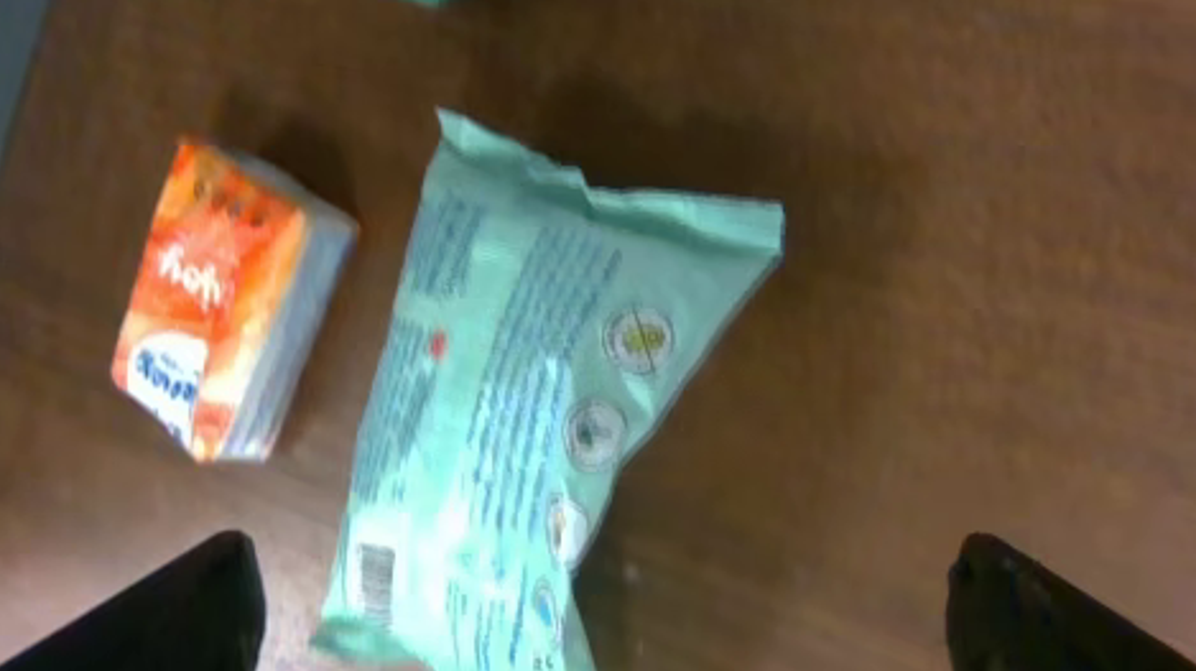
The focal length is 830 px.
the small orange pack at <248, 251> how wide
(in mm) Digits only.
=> 53
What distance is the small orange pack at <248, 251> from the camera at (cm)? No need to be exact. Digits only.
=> 21
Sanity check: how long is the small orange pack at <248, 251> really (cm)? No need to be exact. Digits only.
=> 8
